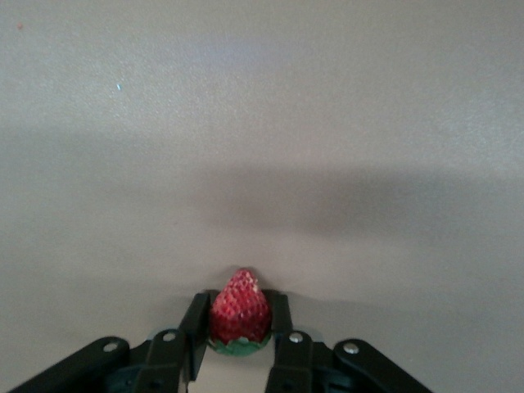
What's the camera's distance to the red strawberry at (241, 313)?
Looks like 13.7 cm.
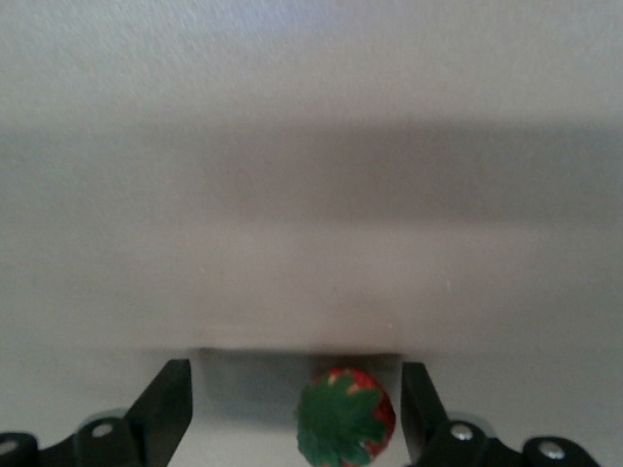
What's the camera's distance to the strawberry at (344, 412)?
Looks like 13.4 cm.
